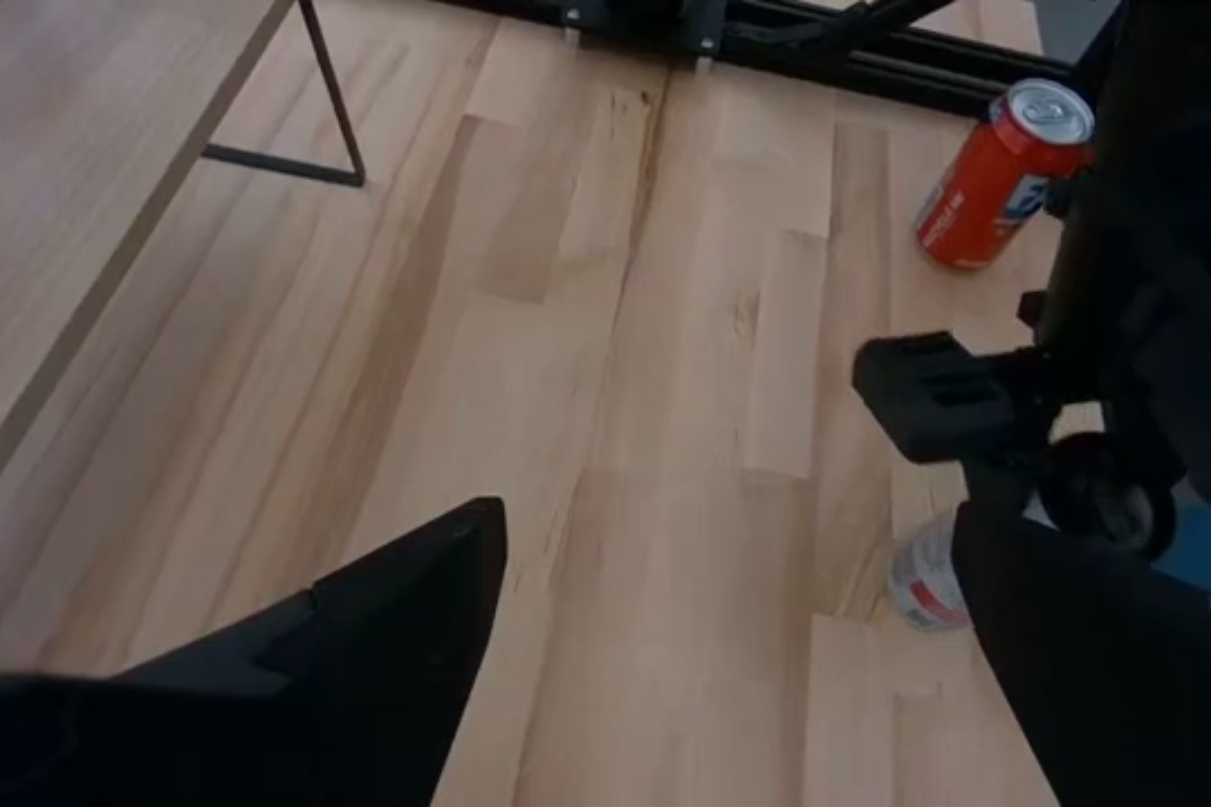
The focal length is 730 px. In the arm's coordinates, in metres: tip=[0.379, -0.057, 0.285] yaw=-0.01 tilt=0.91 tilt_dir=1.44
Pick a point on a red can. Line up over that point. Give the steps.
Red can: pixel (1021, 149)
Spot straight below the gripper: (604, 757)
Offset right in the picture: about 0.225 m
Offset up in the picture: about 0.318 m
Picture right, in the arm's axes = (cos(yaw), sin(yaw)) = (cos(-0.01), sin(-0.01)) = (1.000, -0.010)
Picture up, in the arm's axes = (-sin(yaw), cos(yaw)) = (0.010, 1.000)
Move = offset right * picture right + offset up * picture up = 0.225 * (1.000, -0.010) + 0.318 * (0.010, 1.000) = (0.228, 0.316) m
Goal = tip + move = (0.379, -0.057) + (0.228, 0.316) = (0.607, 0.259) m
Distance to move = sqrt(0.228^2 + 0.316^2) = 0.390 m
Lined up already (within 0.02 m)? 0.390 >= 0.02, so no
